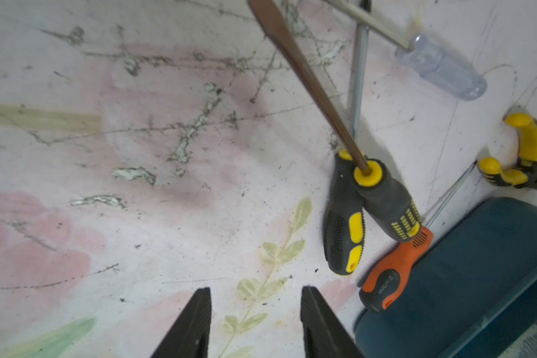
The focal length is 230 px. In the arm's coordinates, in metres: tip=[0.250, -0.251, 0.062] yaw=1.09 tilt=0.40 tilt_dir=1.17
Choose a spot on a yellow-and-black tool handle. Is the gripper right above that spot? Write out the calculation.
Yellow-and-black tool handle: at (524, 175)
Where the gripper would land: (225, 229)
Error right in the image ≈ 0.289 m
Error up in the image ≈ -0.012 m, after correcting for the viewing angle (in raw pixels, the point is above the landing spot)
Image right, in the arm's axes = (cos(yaw), sin(yaw)) = (cos(1.09), sin(1.09)) = (0.462, 0.887)
Image up, in the arm's axes = (-sin(yaw), cos(yaw)) = (-0.887, 0.462)
Move = error right × image right + error up × image up = 0.289 × (0.462, 0.887) + (-0.012) × (-0.887, 0.462) = (0.144, 0.251) m
Target = tip + move = (0.250, -0.251) + (0.144, 0.251) = (0.394, 0.000) m
Length of the move = √(0.144² + 0.251²) = 0.289 m
Lined up (within 0.02 m)? 0.289 ≥ 0.02, so no
